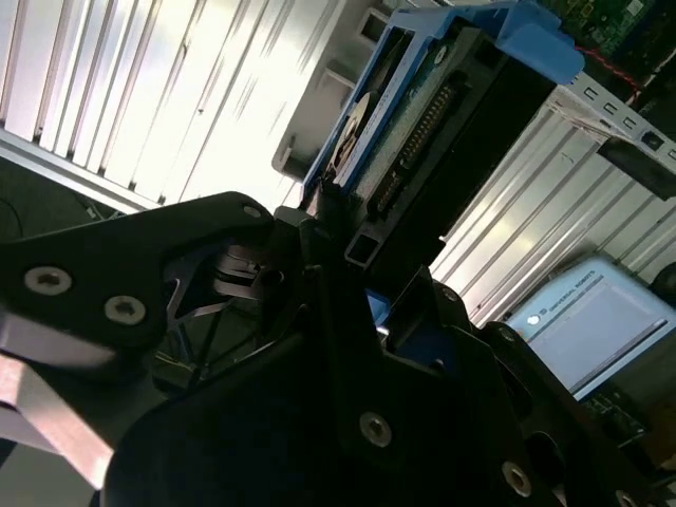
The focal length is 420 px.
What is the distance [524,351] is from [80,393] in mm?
105

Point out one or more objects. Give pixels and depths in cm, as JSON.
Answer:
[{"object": "disk", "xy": [423, 115], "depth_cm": 10.6}]

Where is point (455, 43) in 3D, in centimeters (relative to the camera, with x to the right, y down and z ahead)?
(3.1, -5.4, 10.8)

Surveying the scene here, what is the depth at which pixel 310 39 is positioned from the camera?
1.494 ft

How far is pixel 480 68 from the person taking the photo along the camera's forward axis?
0.096 meters

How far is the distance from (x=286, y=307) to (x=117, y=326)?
43 millimetres

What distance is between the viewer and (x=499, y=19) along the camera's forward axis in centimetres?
10.2

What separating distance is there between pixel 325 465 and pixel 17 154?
2.035ft

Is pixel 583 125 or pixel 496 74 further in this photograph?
pixel 583 125

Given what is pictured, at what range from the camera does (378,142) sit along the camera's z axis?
14.3 cm

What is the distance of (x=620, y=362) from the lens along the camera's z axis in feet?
2.188

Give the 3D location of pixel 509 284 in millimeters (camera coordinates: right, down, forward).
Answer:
(259, 49, 624)

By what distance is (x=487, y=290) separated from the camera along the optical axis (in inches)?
24.79

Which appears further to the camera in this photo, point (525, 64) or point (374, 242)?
point (374, 242)

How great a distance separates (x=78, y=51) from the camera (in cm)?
45.9

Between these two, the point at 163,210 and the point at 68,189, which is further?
the point at 68,189

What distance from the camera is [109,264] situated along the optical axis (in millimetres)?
75

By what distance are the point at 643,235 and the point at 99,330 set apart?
0.700 metres
